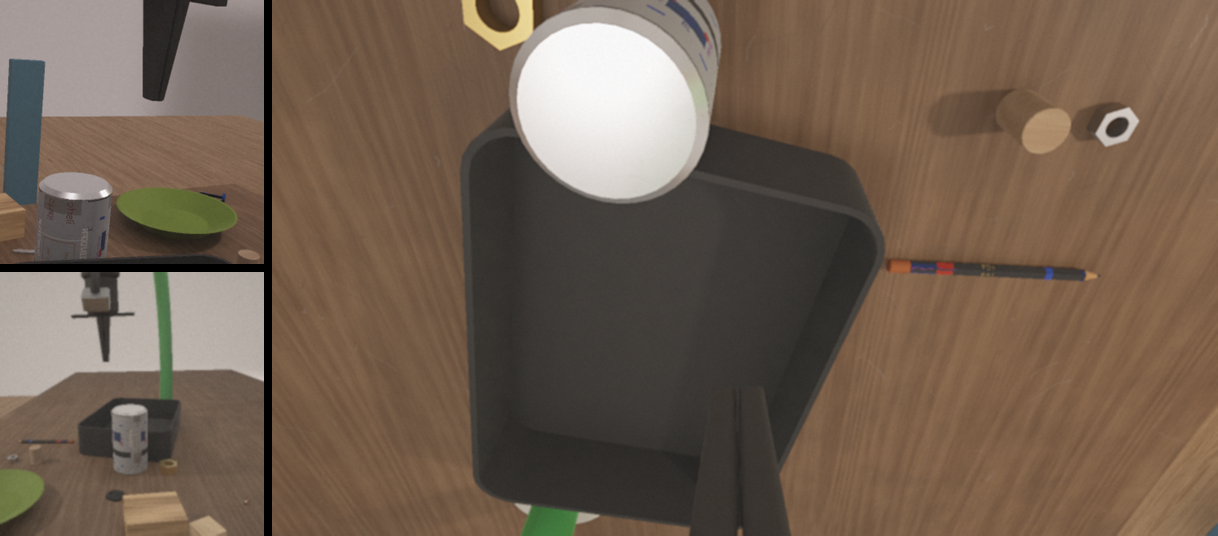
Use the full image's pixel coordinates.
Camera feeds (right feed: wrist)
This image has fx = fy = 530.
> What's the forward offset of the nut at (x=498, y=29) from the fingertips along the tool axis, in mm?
196 mm
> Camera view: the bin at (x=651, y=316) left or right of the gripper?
left
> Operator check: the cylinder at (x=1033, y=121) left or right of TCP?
right
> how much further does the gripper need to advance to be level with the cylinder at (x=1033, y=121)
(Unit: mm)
168 mm
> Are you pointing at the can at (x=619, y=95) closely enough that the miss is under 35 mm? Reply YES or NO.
NO
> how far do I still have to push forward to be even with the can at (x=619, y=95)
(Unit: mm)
84 mm
